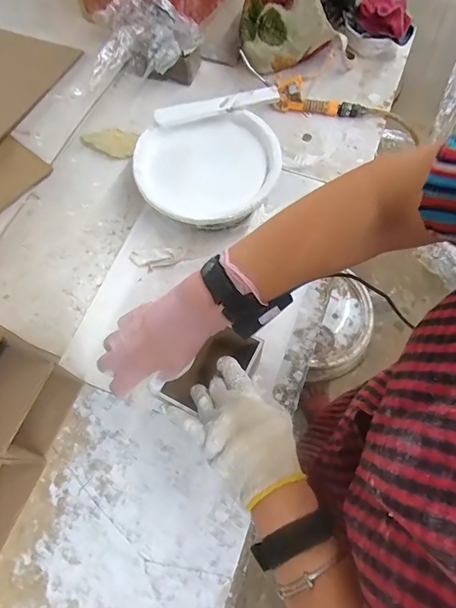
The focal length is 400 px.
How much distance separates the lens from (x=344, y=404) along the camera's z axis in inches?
27.10

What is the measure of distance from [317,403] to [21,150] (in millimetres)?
1003

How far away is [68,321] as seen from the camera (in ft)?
1.971

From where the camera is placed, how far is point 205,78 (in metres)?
0.810

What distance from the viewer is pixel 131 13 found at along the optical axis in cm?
74.5

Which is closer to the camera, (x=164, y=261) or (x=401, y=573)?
(x=401, y=573)

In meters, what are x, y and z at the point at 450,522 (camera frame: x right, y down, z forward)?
(0.112, 0.110, 0.200)

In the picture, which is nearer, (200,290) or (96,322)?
(200,290)

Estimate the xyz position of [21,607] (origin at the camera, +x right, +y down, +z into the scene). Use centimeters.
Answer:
(-24.0, 35.2, 46.0)

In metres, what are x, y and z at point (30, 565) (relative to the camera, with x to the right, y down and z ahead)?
(-0.237, 0.314, 0.477)

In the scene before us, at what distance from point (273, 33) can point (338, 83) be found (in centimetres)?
17.5

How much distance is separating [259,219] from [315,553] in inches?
18.98

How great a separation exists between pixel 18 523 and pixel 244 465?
32.8cm

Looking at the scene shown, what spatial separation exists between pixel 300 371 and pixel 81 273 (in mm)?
374

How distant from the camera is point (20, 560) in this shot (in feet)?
1.572

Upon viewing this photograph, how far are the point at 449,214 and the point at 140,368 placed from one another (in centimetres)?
29.5

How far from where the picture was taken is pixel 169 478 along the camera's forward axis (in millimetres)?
512

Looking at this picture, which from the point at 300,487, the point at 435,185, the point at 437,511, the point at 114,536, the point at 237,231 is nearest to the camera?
the point at 437,511

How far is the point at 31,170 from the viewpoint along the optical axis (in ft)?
2.295

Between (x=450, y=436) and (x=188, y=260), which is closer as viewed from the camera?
(x=450, y=436)

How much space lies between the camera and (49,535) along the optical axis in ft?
1.601

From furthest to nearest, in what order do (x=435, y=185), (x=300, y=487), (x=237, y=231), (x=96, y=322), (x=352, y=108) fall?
(x=352, y=108)
(x=237, y=231)
(x=96, y=322)
(x=300, y=487)
(x=435, y=185)

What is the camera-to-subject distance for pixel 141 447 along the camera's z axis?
1.726 ft
